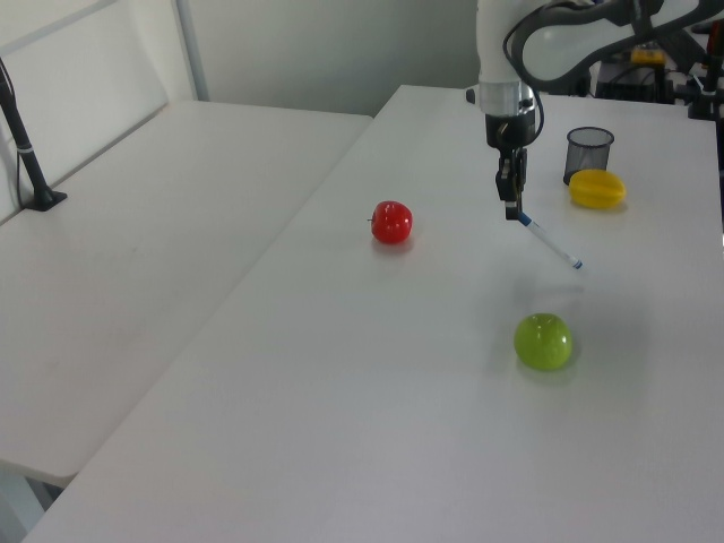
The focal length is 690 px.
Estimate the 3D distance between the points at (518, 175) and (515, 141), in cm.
6.2
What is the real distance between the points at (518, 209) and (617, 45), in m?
0.327
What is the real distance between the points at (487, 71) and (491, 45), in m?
0.040
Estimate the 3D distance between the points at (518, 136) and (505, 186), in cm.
7.7
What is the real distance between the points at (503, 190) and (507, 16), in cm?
25.5
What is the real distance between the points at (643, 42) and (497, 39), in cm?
20.8
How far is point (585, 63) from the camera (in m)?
0.865
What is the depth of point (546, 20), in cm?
86.1
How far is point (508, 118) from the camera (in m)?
1.070
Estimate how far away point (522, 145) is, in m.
1.043
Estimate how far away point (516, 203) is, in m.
1.108
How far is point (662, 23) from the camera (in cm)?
81.7
